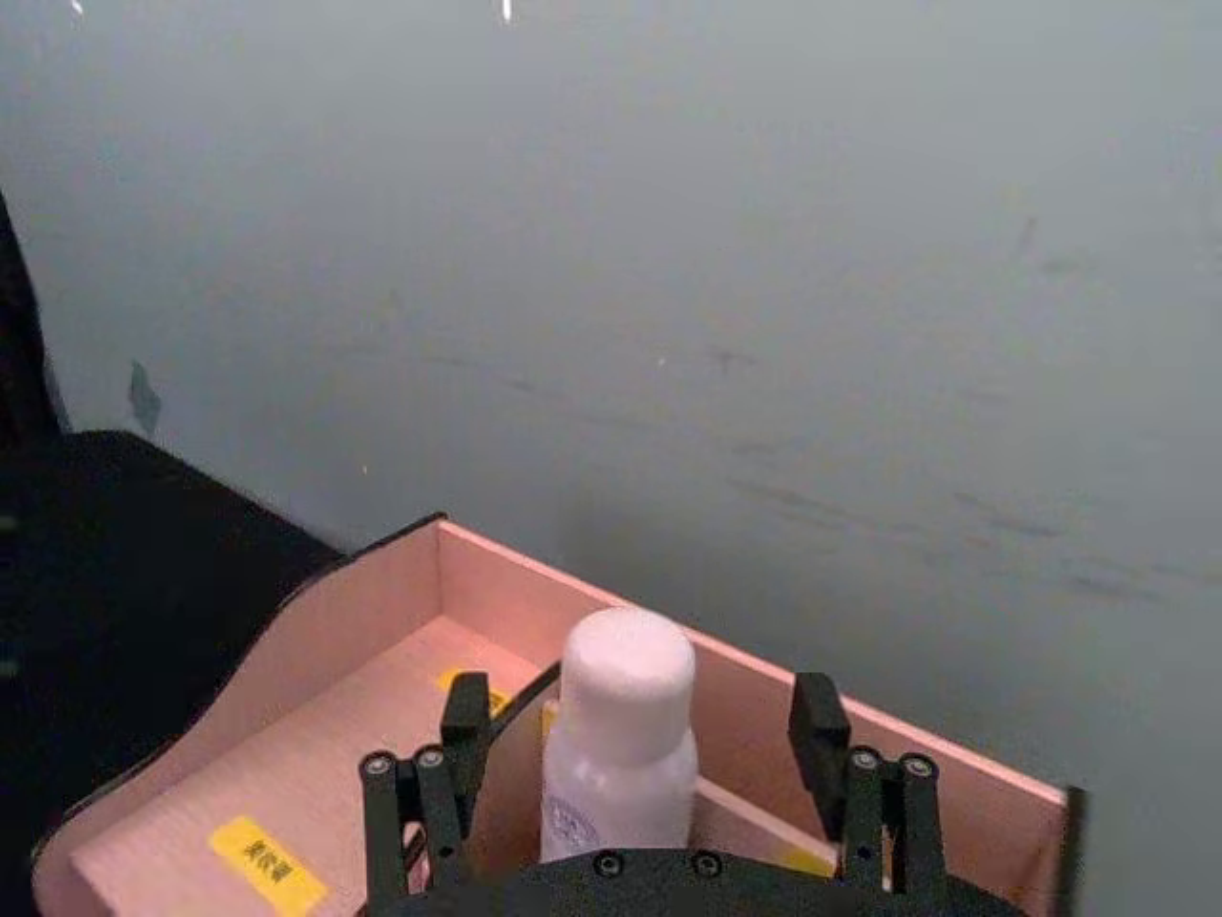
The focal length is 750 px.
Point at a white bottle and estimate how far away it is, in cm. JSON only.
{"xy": [621, 744], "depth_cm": 19.1}
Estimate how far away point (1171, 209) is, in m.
0.23
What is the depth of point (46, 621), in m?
0.49
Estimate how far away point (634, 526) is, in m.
0.40
